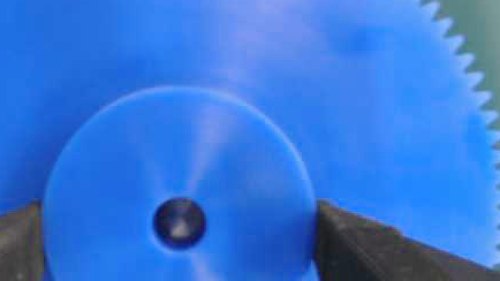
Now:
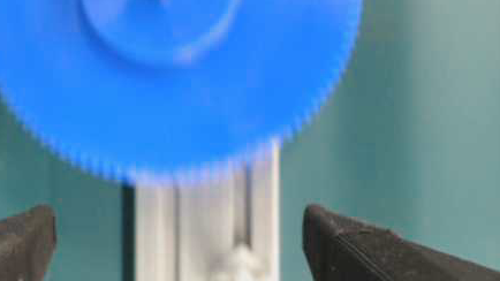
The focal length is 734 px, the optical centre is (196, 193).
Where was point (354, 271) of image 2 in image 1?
on the gripper
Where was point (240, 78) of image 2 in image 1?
out of view
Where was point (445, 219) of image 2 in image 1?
out of view
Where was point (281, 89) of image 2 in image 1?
out of view
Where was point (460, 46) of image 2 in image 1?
out of view
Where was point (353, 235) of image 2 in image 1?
on the gripper
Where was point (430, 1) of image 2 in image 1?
out of view
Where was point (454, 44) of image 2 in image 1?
out of view
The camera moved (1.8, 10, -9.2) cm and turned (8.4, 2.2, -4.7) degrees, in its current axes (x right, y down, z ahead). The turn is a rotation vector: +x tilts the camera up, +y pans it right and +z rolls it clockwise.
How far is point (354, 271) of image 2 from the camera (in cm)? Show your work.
Same point in image 1: it moves with the camera, so can't triangulate
Estimated depth ≈ 12.6 cm
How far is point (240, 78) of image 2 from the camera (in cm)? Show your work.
Same point in image 1: out of view, so can't triangulate
Estimated depth ≈ 28.3 cm
